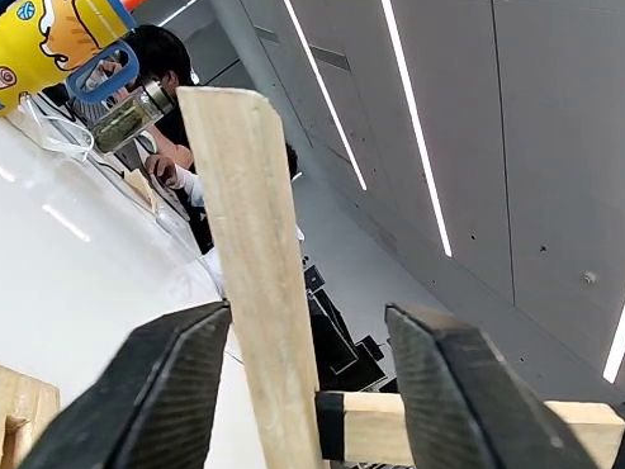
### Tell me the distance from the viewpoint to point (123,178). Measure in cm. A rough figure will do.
84 cm

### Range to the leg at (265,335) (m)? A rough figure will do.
0.11 m

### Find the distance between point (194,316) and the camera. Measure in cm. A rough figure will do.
8 cm

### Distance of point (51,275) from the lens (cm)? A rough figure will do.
35 cm

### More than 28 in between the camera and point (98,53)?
no

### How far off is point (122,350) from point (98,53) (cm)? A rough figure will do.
57 cm

